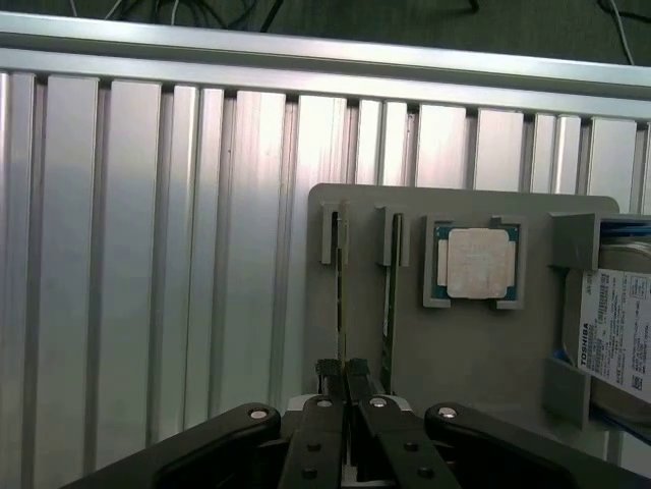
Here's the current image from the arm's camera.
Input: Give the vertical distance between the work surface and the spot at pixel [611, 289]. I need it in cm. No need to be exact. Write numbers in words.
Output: Five centimetres
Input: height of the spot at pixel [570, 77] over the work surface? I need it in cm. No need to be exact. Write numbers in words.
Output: Zero centimetres
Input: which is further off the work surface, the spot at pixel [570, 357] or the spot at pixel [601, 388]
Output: The spot at pixel [601, 388]
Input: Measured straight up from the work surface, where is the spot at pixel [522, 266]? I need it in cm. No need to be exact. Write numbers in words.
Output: Two centimetres
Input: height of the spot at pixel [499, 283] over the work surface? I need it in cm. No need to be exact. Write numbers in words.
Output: Two centimetres
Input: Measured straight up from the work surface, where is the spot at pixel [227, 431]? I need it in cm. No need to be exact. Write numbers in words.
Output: Seventeen centimetres
